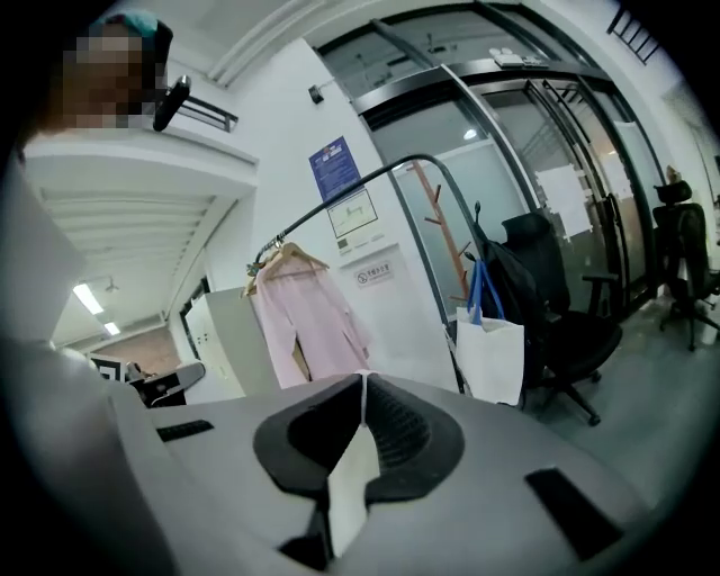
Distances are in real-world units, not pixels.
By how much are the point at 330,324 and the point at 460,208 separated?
2.347 ft

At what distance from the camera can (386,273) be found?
1.028 meters

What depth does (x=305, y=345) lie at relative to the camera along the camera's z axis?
61.0cm

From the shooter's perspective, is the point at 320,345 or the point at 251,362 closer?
the point at 320,345

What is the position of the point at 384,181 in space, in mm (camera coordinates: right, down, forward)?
(113, -649, 906)

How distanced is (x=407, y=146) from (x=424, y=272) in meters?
1.136

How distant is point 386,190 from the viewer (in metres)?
0.912

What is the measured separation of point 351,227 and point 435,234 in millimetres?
646

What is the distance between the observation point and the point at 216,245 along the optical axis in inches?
64.34

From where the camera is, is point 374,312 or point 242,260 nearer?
point 374,312

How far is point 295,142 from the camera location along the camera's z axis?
1046mm

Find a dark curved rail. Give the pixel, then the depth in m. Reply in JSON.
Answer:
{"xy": [394, 164], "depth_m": 0.521}

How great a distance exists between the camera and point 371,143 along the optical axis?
0.881 m

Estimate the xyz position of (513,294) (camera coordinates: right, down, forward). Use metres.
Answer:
(0.415, 0.009, 0.387)

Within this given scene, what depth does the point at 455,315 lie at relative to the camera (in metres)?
1.250

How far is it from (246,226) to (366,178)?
1.412m

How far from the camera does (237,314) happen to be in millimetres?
1293

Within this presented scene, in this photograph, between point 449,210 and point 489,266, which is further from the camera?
point 449,210
